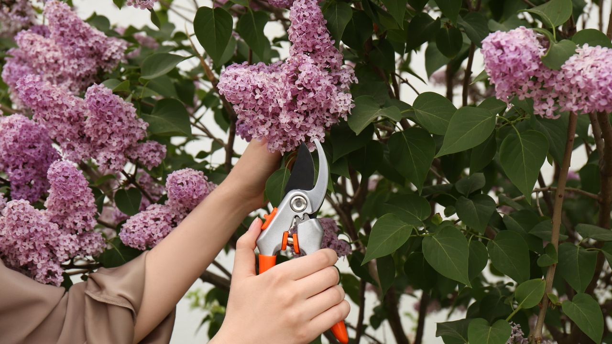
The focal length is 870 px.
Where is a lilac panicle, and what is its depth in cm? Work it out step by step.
Position in the image: (168, 212)
Edge pixels: (128, 245), (203, 176)
Span in the image = √((203 - 128)² + (245 - 176)²) = 102 px
True span ≈ 12.1 cm
Distance from the camera = focal length × true span / span in the image = 870 × 12.1 / 102 = 103.2 cm
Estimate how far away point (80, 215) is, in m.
1.000
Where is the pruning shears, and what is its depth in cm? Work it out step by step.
Position in the image: (299, 216)
Edge pixels: (301, 144), (336, 337)
Span in the image = √((336 - 301)² + (337 - 144)²) = 196 px
True span ≈ 19.0 cm
Distance from the camera = focal length × true span / span in the image = 870 × 19.0 / 196 = 84.3 cm
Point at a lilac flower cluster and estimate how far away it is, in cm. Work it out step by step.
Position in the image: (91, 124)
Edge pixels: (16, 86), (162, 158)
Span in the image = √((162 - 16)² + (158 - 86)²) = 163 px
True span ≈ 18.8 cm
Distance from the camera = focal length × true span / span in the image = 870 × 18.8 / 163 = 100.3 cm
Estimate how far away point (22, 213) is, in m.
0.956
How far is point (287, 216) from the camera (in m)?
0.844
